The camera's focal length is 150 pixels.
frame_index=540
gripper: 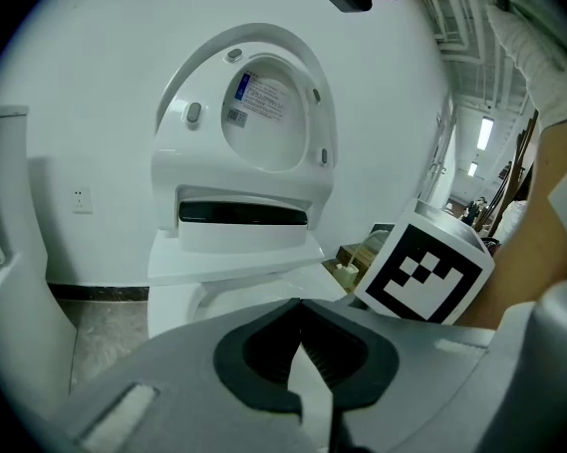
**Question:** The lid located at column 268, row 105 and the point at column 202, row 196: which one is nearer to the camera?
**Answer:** the point at column 202, row 196

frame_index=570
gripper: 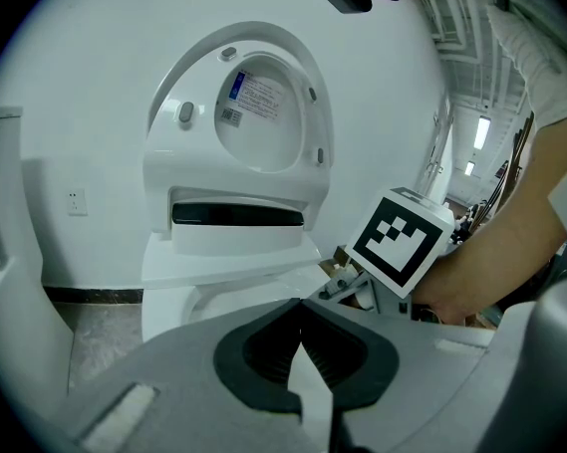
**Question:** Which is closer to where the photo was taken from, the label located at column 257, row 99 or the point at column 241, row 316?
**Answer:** the point at column 241, row 316

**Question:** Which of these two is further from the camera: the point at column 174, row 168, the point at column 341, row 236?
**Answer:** the point at column 341, row 236

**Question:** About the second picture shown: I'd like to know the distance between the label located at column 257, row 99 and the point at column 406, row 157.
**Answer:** about 51.6 in

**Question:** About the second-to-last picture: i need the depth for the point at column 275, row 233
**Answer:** about 13.4 in

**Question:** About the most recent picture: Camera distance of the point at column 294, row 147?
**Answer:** about 13.5 in

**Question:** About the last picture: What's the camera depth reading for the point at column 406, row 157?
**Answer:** about 38.2 in

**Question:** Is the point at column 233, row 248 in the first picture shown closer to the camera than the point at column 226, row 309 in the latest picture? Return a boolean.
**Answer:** true

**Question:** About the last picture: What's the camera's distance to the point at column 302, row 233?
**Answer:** about 15.6 in

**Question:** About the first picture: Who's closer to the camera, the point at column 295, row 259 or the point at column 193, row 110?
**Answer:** the point at column 193, row 110

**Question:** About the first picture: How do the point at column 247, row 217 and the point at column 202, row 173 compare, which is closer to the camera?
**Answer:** the point at column 202, row 173

